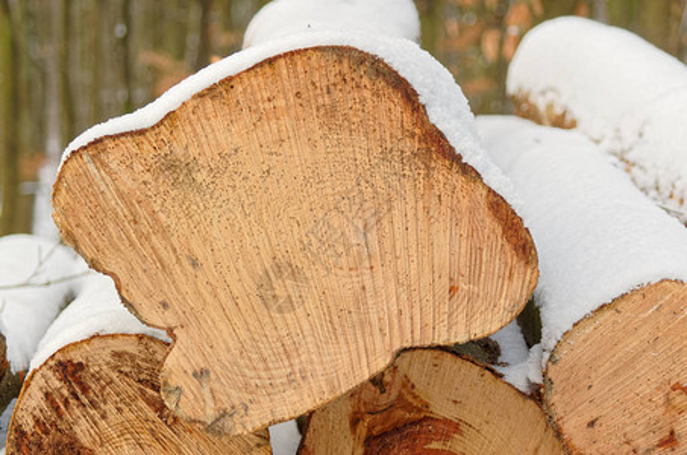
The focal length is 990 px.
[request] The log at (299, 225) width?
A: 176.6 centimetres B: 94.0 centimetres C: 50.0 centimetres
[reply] C
